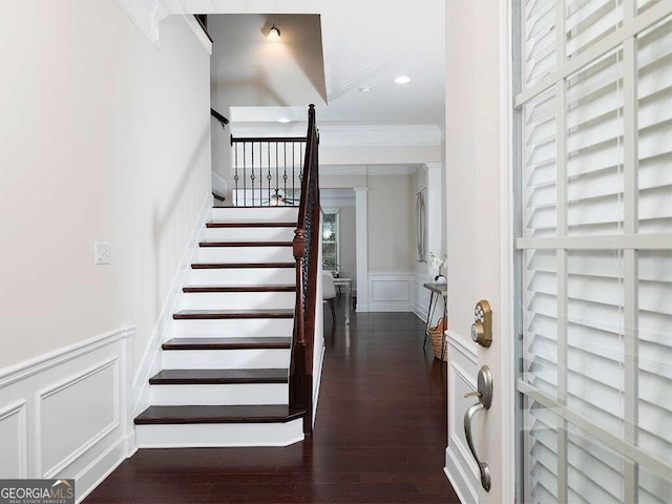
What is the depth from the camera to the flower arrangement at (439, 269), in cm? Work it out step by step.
Edges: (434, 253), (434, 282)
Real size parallel to the image plane ~ 34.4 cm
Size in pixels = 282 - 253 = 29 px
Focal length ~ 450 px
Distance from the camera = focal length * real size / size in pixels = 450 * 34.4 / 29 = 533.8 cm
